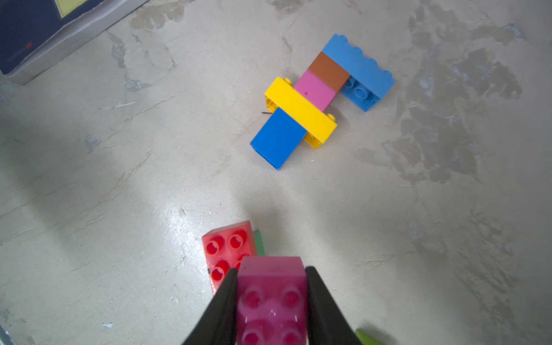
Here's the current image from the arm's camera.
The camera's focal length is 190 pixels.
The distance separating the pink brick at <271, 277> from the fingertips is 2.2 centimetres.
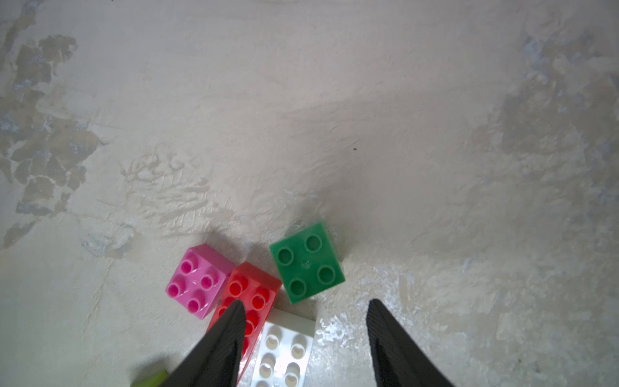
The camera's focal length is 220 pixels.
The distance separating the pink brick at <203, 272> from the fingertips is 8.3 centimetres.
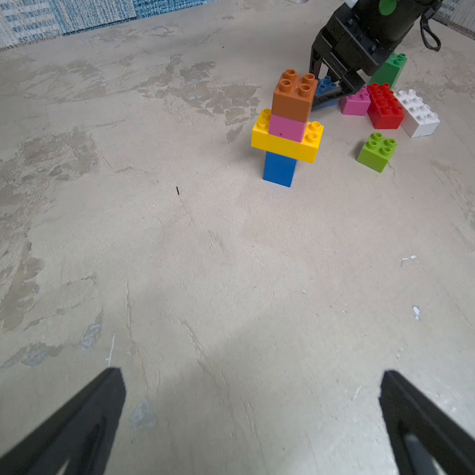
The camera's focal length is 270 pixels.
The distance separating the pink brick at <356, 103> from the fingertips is 34.9 centimetres.
